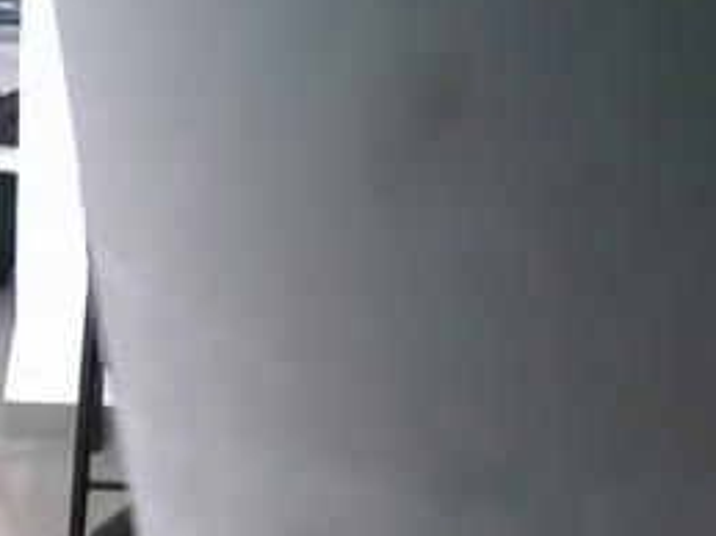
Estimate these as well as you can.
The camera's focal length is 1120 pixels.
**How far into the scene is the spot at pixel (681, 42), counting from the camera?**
Looks like 4.5 cm.

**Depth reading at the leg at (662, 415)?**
The camera is 4.7 cm from the leg at (662, 415).

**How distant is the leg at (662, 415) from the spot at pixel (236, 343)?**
About 2.0 cm, straight-line.

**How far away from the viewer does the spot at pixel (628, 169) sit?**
Looks like 4.5 cm.

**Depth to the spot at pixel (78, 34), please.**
Maybe 5.6 cm.

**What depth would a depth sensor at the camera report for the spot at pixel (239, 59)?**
It's roughly 5.0 cm from the lens.

